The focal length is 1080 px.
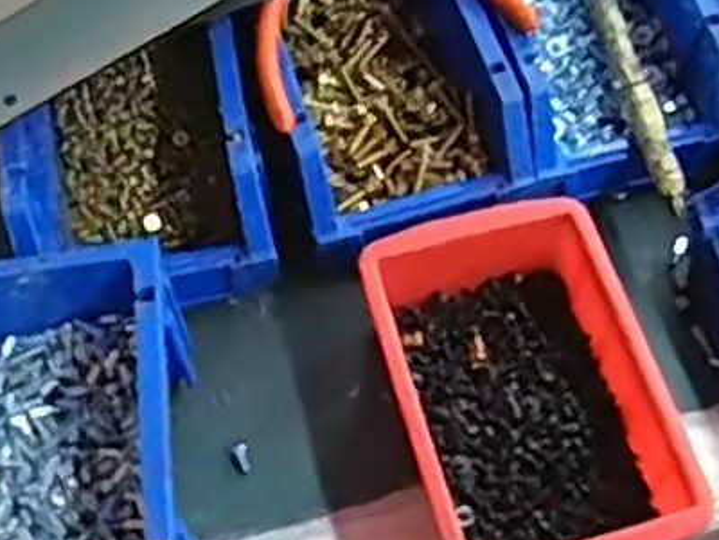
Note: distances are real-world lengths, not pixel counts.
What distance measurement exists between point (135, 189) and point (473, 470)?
0.650 ft

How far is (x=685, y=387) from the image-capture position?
460 mm

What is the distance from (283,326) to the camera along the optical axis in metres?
0.48

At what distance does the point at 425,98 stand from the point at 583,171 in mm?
79

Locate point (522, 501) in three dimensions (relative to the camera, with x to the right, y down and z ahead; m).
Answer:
(0.065, 0.091, 0.425)

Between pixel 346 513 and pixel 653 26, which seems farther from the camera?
pixel 653 26

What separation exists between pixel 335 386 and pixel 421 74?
15.4 centimetres

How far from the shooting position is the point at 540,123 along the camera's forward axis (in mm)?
457

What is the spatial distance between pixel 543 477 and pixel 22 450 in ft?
0.67

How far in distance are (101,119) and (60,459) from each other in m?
0.16

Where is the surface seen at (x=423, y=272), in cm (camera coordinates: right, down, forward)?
(2.9, 0.1, 47.7)

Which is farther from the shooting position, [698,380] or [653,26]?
[653,26]

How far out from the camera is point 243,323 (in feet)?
1.60

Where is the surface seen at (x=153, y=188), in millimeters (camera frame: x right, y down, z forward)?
(-92, -37, 498)

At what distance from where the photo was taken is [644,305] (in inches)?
18.99

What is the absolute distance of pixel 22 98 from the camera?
0.42 m

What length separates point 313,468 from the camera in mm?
450

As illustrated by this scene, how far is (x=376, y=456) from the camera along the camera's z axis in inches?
17.67

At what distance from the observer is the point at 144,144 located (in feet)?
1.64

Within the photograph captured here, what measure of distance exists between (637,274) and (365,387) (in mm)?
138

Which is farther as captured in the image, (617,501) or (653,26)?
(653,26)
